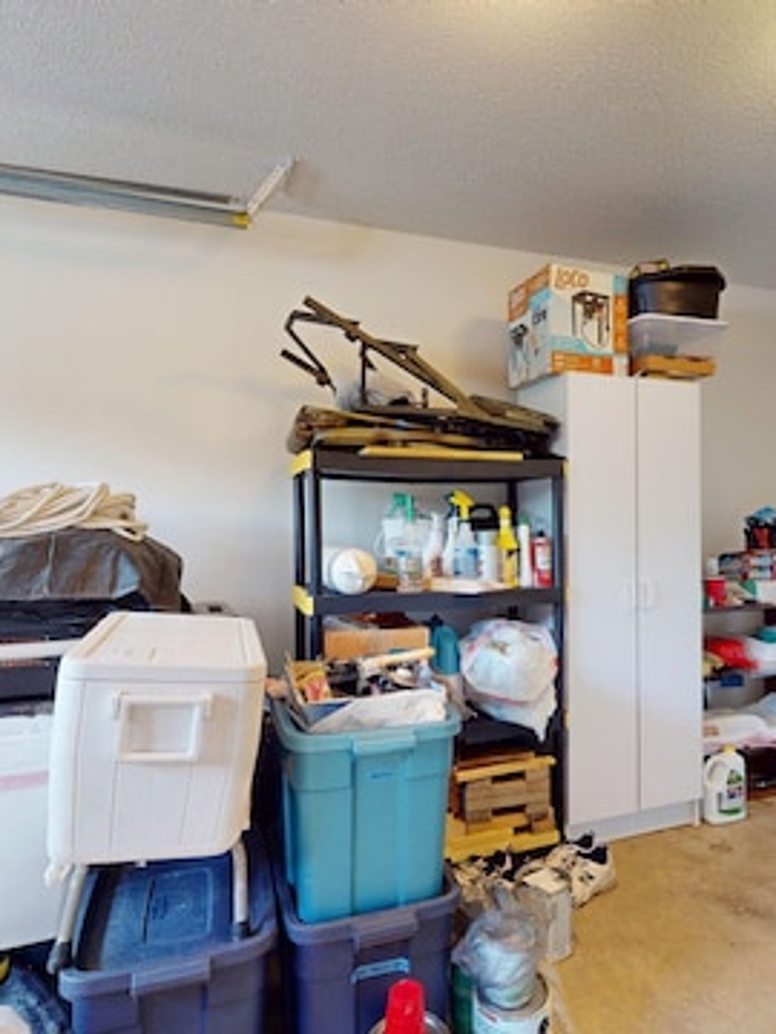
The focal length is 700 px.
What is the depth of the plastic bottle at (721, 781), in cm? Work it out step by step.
Opposite edges: (724, 747), (724, 824)
Physical size ≈ 31.0 cm
Size in pixels = 824 − 747 = 77 px
Distance from the camera = focal length × physical size / size in pixels = 700 × 31.0 / 77 = 281.8 cm
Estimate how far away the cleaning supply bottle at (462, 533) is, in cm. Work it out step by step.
Opposite edges: (460, 489), (460, 578)
Physical size ≈ 31.9 cm
Size in pixels = 578 − 489 = 89 px
Distance from the camera = focal length × physical size / size in pixels = 700 × 31.9 / 89 = 250.9 cm
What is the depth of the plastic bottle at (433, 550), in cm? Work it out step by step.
Opposite edges: (433, 512), (430, 580)
Physical size ≈ 24.4 cm
Size in pixels = √((433 − 430)² + (580 − 512)²) = 68 px
Distance from the camera = focal length × physical size / size in pixels = 700 × 24.4 / 68 = 251.2 cm
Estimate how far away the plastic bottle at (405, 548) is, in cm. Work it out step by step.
Opposite edges: (401, 491), (403, 592)
Physical size ≈ 35.6 cm
Size in pixels = √((403 − 401)² + (592 − 491)²) = 101 px
Distance from the camera = focal length × physical size / size in pixels = 700 × 35.6 / 101 = 246.7 cm
